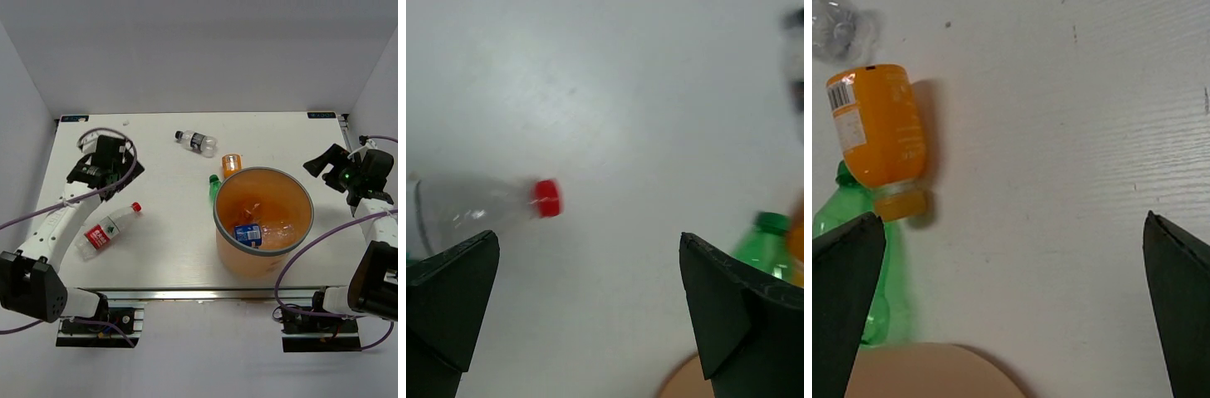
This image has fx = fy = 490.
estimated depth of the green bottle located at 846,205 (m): 0.42
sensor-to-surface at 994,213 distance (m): 0.36
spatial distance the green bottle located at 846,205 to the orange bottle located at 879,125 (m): 0.09
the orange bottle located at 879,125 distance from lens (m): 0.36
